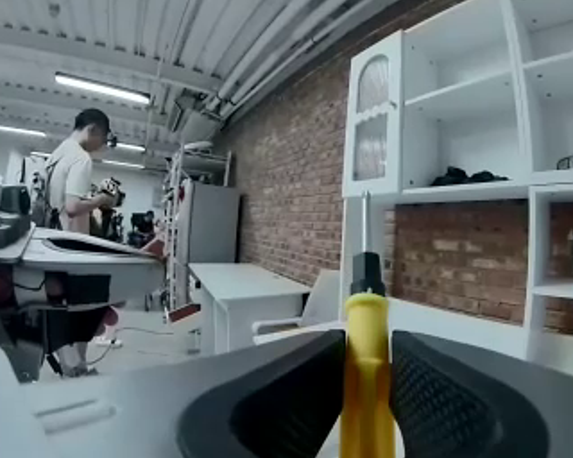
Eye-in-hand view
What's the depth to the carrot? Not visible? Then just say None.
None

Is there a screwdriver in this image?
Yes

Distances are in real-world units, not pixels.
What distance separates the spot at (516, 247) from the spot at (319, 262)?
1246 mm

